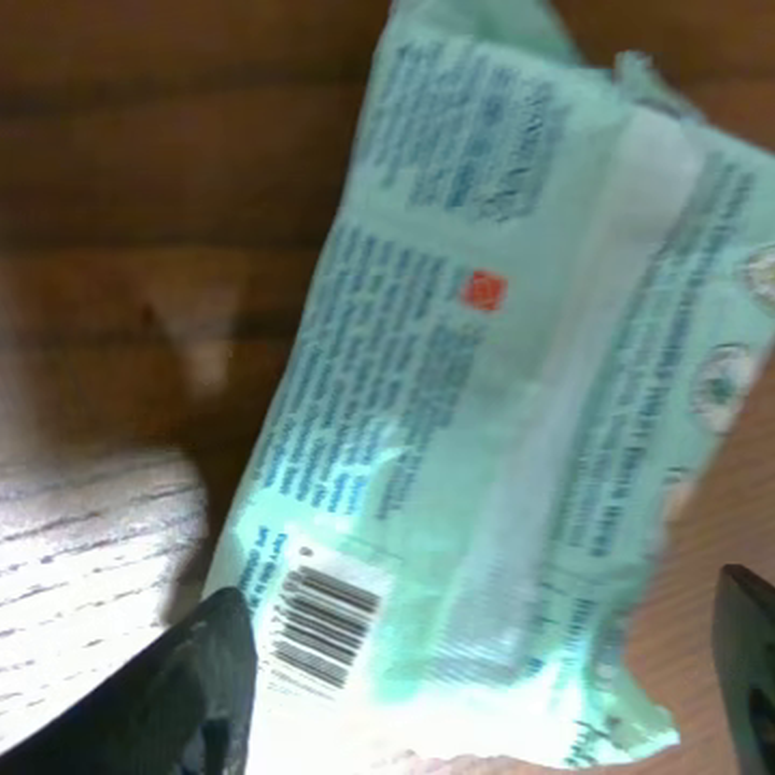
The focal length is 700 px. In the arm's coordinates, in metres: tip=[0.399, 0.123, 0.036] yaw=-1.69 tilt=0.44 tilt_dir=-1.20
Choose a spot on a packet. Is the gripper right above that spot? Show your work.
Packet: at (575, 246)
Spot straight below the gripper: (448, 615)
Offset right in the image ≈ 0.018 m
Offset up in the image ≈ 0.052 m
Image right, in the arm's axes = (cos(yaw), sin(yaw)) = (cos(-1.69), sin(-1.69)) = (-0.119, -0.993)
Image up, in the arm's axes = (-sin(yaw), cos(yaw)) = (0.993, -0.119)
Move = offset right · image right + offset up · image up = 0.018 · (-0.119, -0.993) + 0.052 · (0.993, -0.119) = (0.049, -0.024) m
New position = tip + move = (0.399, 0.123) + (0.049, -0.024) = (0.448, 0.099) m
Length of the move = √(0.049² + (-0.024)²) = 0.055 m
Lined up (within 0.02 m)? 0.055 ≥ 0.02, so no
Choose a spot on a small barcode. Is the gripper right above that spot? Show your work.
Small barcode: at (328, 610)
Spot straight below the gripper: (448, 615)
Offset right in the image ≈ -0.016 m
Offset up in the image ≈ 0.000 m
Image right, in the arm's axes = (cos(yaw), sin(yaw)) = (cos(-1.69), sin(-1.69)) = (-0.119, -0.993)
Image up, in the arm's axes = (-sin(yaw), cos(yaw)) = (0.993, -0.119)
Move = offset right · image right + offset up · image up = -0.016 · (-0.119, -0.993) + 0.000 · (0.993, -0.119) = (0.002, 0.016) m
New position = tip + move = (0.399, 0.123) + (0.002, 0.016) = (0.401, 0.139) m
Length of the move = √(0.002² + 0.016²) = 0.016 m
Lined up (within 0.02 m)? 0.016 < 0.02, so yes
